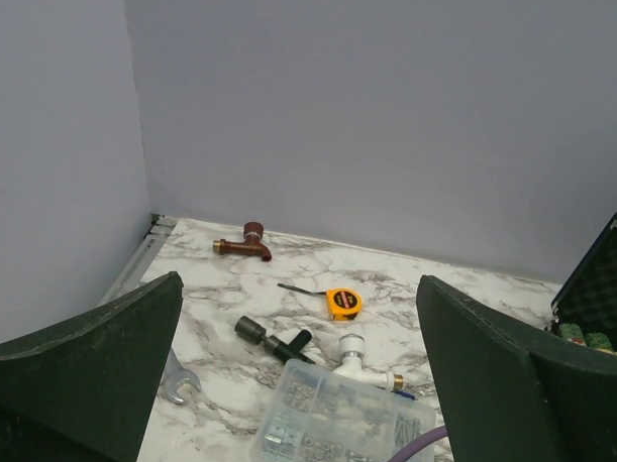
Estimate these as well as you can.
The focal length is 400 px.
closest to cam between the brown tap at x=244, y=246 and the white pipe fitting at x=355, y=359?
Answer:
Closer: the white pipe fitting
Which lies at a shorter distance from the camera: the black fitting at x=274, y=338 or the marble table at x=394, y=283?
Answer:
The black fitting is nearer the lens.
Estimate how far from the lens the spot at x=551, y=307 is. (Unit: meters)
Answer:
The spot at x=551, y=307 sits about 0.676 meters away.
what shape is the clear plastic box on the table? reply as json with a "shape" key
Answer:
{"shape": "rectangular"}
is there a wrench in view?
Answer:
yes, the end of a metal wrench is showing on the left.
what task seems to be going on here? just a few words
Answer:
sorting or picking up pipe fittings
